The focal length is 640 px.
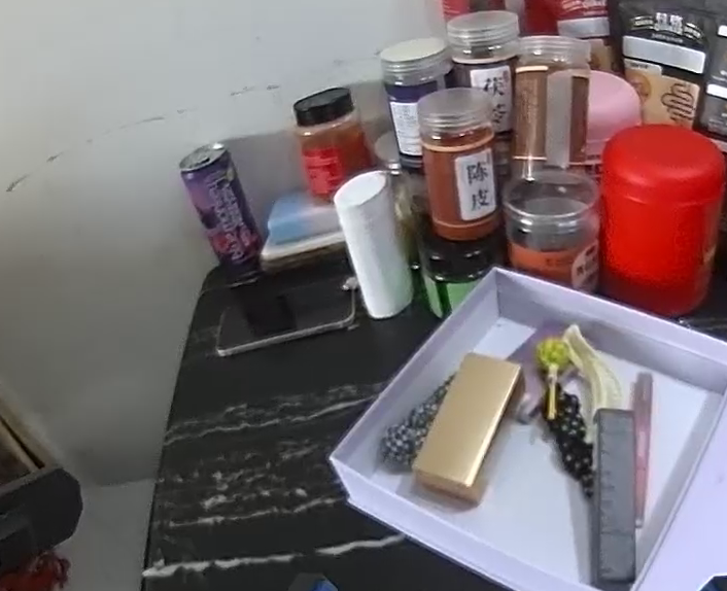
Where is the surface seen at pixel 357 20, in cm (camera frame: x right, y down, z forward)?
(-1.8, -27.2, 59.0)

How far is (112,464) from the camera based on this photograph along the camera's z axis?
3.319 feet

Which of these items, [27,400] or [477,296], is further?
[27,400]

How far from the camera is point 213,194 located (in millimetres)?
655

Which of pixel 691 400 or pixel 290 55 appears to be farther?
pixel 290 55

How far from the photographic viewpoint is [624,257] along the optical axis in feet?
1.609

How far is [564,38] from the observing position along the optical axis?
1.468 feet

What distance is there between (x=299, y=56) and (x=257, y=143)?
0.352 ft

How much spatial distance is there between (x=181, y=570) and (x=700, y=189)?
491 mm

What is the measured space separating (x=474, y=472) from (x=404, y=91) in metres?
0.310

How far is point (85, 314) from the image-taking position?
2.667 ft

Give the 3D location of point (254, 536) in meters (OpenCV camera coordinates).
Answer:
(-0.088, 0.177, 0.453)

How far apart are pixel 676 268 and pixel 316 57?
0.400 m

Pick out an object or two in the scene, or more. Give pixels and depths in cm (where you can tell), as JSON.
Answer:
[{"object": "dark slim box", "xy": [614, 499], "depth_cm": 35.8}, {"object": "gold case", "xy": [464, 429], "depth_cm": 42.1}, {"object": "red canister", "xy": [660, 216], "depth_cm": 44.5}, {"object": "open lilac box", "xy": [367, 479]}]

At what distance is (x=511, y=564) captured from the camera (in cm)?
33.8

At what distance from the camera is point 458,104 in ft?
1.568

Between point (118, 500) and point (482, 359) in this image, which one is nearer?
point (482, 359)

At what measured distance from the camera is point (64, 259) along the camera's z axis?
2.491 feet
